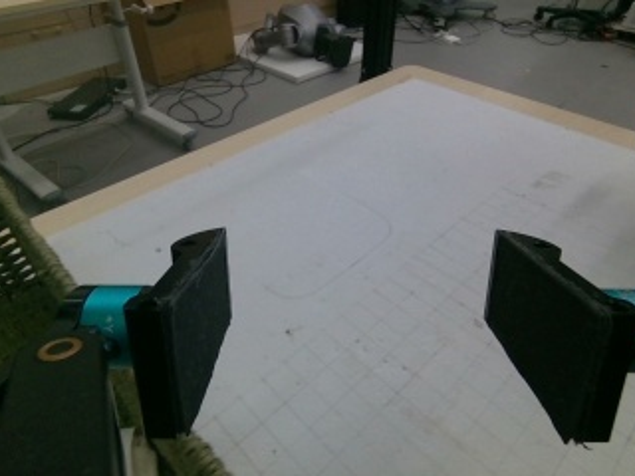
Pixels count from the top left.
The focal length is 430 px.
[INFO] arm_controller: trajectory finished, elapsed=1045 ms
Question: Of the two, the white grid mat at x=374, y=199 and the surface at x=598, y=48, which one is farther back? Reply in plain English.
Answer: Probably the surface at x=598, y=48.

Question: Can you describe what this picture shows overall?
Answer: Two dark gripper fingers are held apart over a white table with a pale wooden edge and faint grid lines. Part of a green woven item shows at the left. Beyond the table is a grey floor with a cardboard box, loose cables and some equipment.

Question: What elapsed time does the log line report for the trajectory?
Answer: The log line reports an elapsed time of 1045 ms.

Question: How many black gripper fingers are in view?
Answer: There are two black gripper fingers in view.

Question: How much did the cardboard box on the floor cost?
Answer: The photo doesn't show what the cardboard box cost, so I can't tell.

